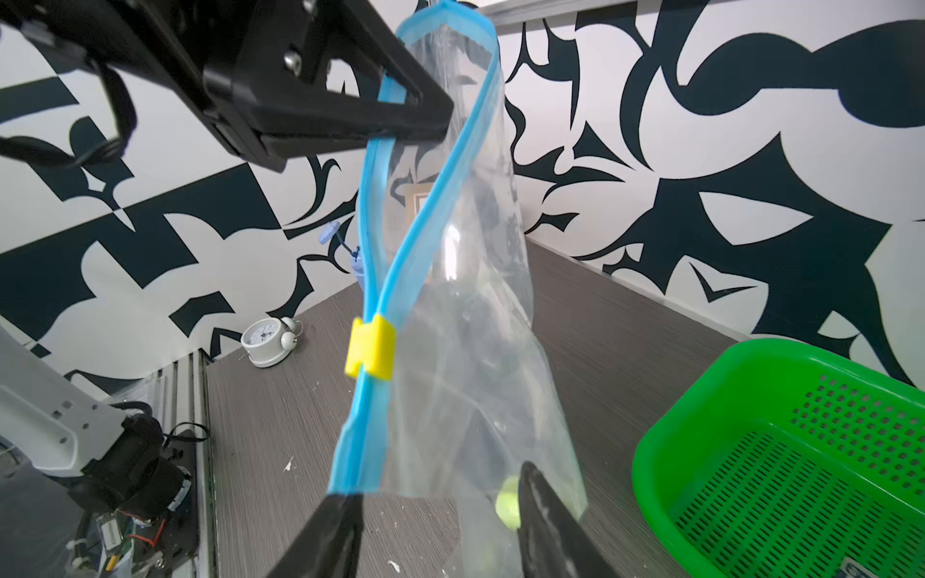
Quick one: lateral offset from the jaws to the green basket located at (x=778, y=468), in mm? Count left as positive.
-340
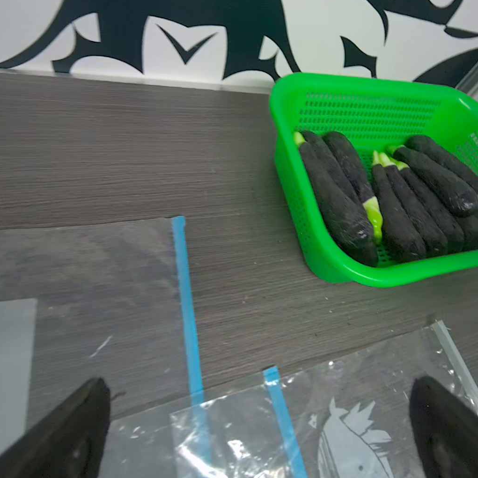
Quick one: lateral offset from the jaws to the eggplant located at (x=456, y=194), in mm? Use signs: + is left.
-269
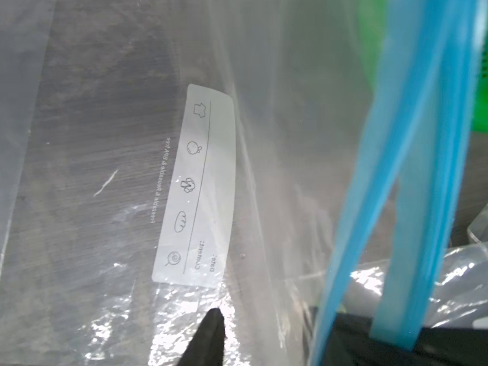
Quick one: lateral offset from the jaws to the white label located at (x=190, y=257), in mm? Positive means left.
+51
